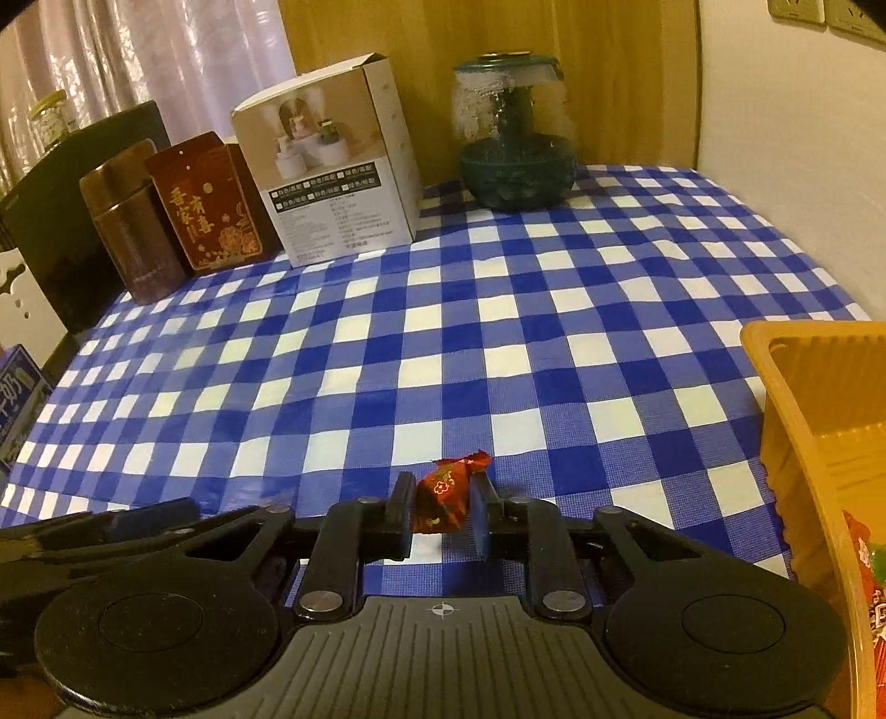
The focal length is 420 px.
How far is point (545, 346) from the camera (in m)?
0.26
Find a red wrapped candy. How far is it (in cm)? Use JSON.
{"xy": [443, 493], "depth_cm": 13.5}
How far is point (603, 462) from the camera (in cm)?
19.2
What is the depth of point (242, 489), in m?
0.22
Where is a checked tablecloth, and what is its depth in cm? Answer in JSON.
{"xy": [499, 310], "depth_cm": 28.7}
